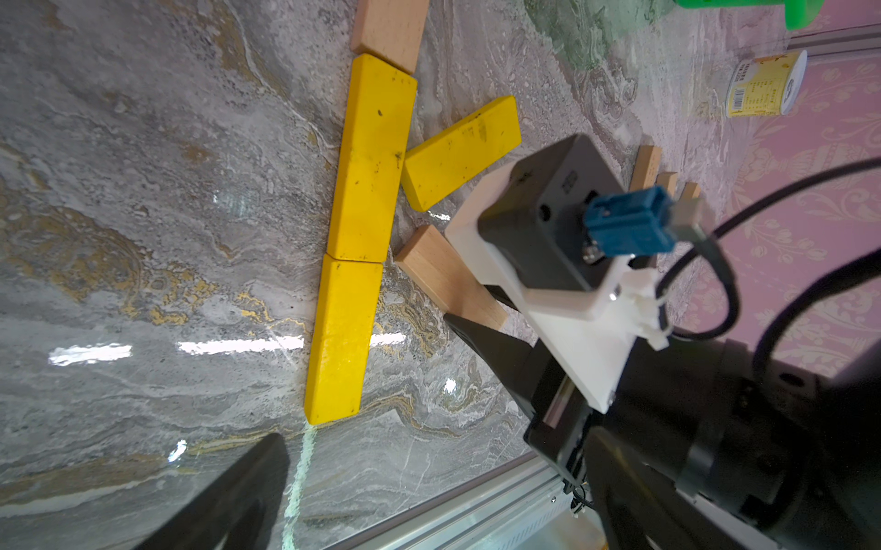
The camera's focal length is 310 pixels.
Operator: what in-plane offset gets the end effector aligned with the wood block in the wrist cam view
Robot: Left by 0.022 metres and up by 0.117 metres
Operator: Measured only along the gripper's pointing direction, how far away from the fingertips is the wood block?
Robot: 0.111 metres
